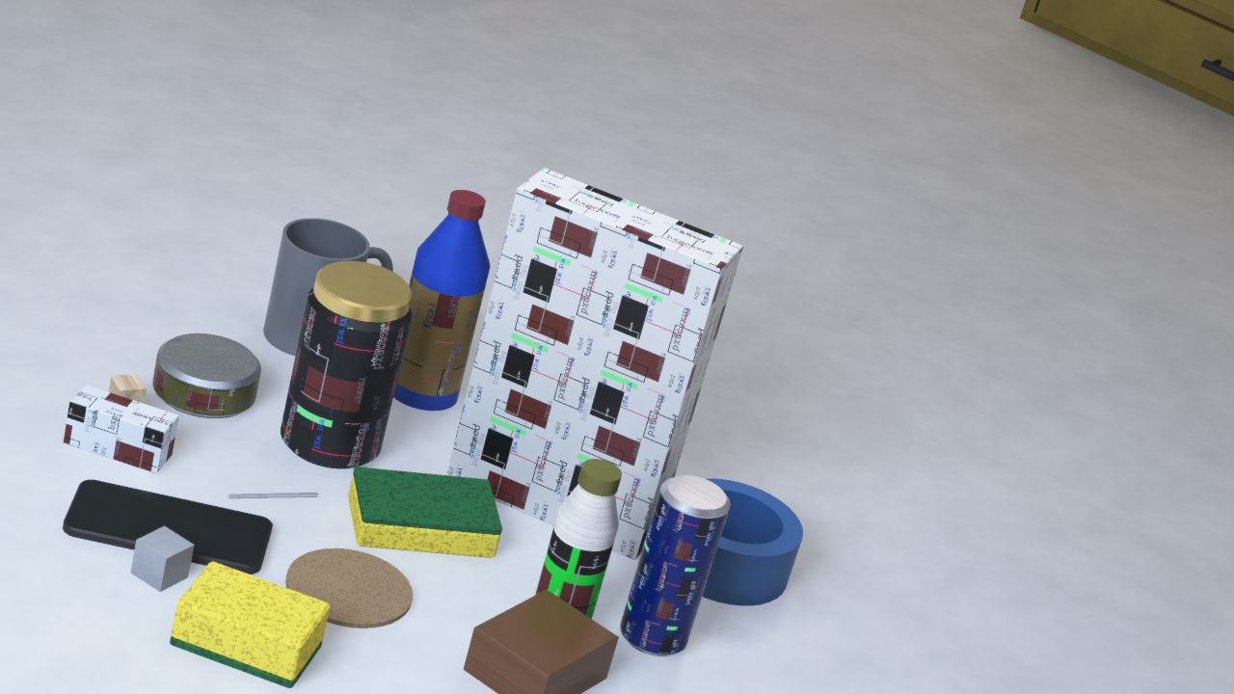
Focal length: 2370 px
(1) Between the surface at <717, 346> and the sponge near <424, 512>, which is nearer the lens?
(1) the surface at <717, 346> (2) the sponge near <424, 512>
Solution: (2) the sponge near <424, 512>
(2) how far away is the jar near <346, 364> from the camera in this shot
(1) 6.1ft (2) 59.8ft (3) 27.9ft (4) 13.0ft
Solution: (1) 6.1ft
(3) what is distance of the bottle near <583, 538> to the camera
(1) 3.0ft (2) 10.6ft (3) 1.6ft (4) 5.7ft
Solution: (4) 5.7ft
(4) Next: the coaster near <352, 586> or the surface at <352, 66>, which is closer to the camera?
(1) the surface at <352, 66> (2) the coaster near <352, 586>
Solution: (2) the coaster near <352, 586>
